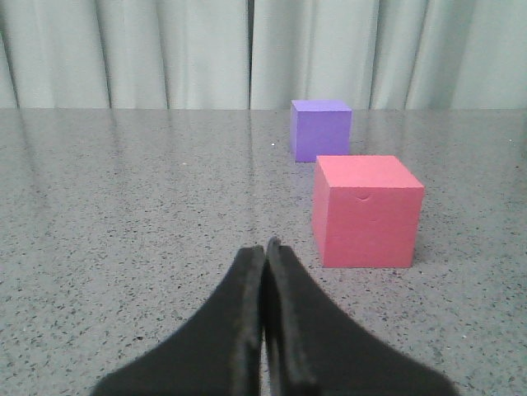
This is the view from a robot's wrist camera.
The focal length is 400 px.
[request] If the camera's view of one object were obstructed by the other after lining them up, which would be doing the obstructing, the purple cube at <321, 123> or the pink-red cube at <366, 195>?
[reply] the pink-red cube
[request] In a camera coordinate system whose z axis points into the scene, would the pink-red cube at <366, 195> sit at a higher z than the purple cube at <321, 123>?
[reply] no
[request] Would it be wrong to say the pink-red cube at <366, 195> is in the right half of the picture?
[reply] no
